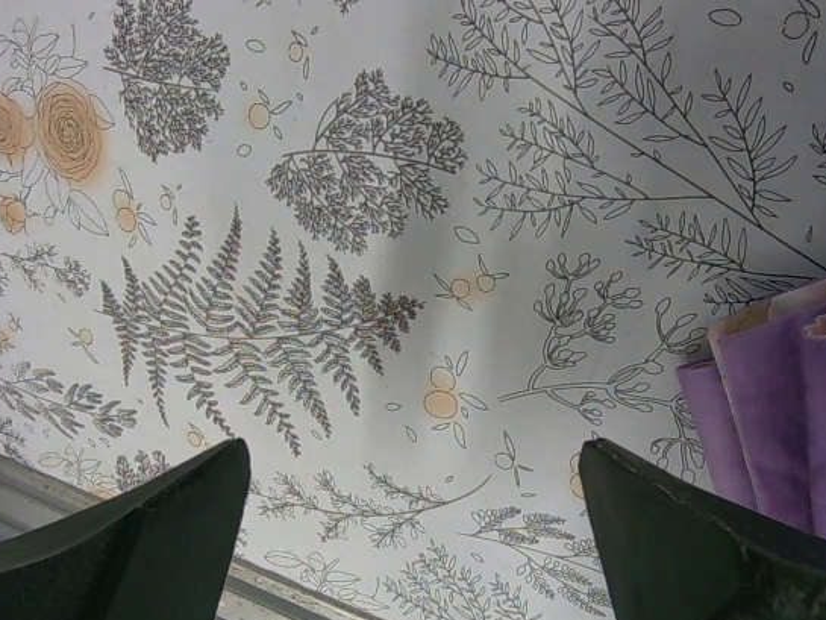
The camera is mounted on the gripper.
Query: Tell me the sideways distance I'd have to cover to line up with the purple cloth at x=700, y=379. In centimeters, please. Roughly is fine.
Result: right 8 cm
